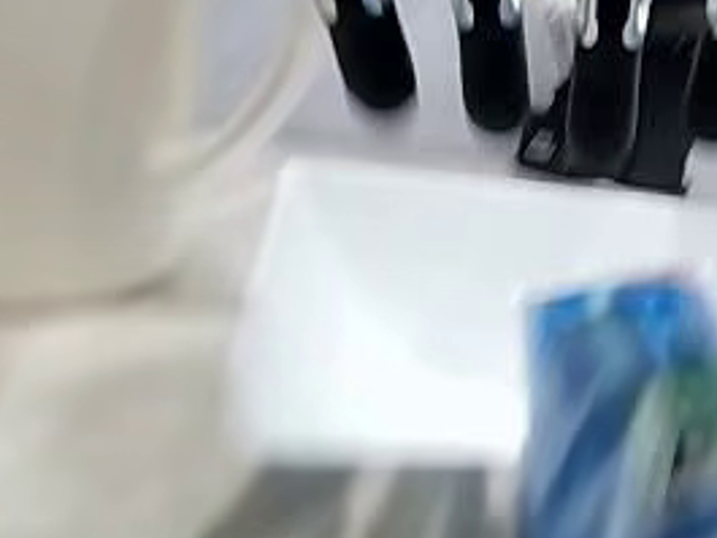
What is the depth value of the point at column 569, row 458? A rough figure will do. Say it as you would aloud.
Five inches
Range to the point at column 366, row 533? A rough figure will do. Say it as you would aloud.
Seven inches
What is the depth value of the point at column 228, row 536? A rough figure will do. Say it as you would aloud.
Seven inches
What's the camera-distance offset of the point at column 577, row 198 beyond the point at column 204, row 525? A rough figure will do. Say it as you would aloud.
Eleven inches
